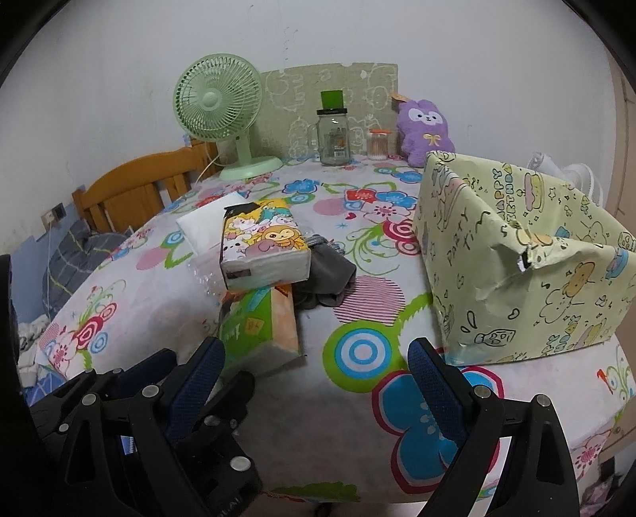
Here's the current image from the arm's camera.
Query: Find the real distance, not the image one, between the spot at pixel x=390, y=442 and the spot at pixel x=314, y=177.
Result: About 47.5 cm, straight-line.
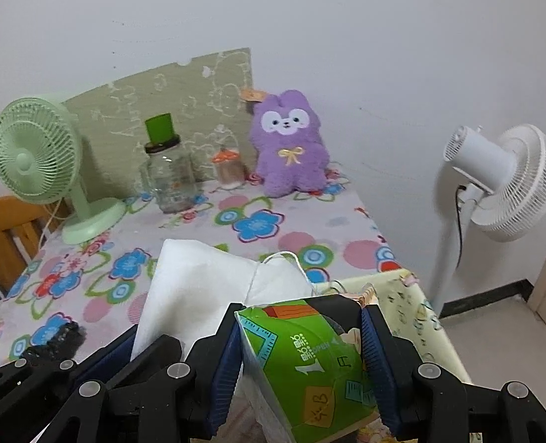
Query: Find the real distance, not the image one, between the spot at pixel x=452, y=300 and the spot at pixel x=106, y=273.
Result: About 114.7 cm, straight-line.
